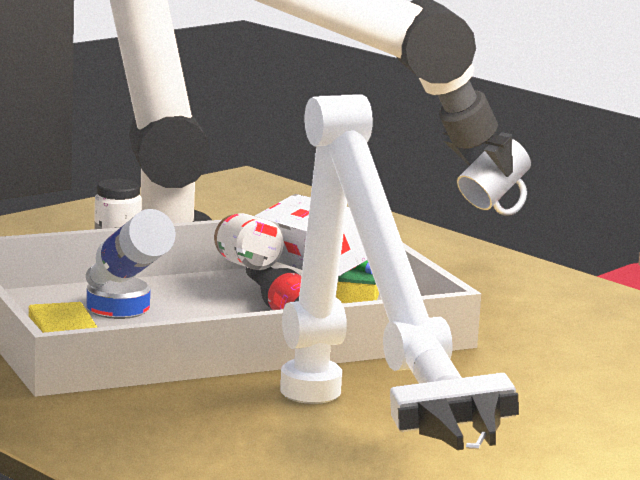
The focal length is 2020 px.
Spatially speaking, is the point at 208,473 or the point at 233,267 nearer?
the point at 208,473

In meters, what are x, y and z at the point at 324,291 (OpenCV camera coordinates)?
(0.005, 0.061, 2.403)

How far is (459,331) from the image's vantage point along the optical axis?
263.8 cm

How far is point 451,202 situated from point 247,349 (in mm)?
3931

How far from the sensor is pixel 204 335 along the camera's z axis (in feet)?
8.154

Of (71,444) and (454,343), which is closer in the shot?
(71,444)

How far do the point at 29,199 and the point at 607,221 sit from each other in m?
1.788

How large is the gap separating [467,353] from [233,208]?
70.6 cm

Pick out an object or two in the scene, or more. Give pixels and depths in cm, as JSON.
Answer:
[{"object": "mug", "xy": [493, 182], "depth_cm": 308.2}, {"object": "can", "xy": [119, 299], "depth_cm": 267.3}]

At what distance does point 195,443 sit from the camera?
2.305 metres

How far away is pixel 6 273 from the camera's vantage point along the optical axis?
2.773 meters

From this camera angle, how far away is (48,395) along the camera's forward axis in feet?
7.948

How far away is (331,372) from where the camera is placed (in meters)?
2.446

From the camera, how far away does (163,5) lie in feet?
9.553

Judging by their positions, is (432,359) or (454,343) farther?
(454,343)

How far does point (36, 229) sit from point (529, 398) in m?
0.920

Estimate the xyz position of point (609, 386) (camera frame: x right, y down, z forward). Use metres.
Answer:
(0.365, 0.184, 2.547)

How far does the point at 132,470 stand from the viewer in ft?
7.295
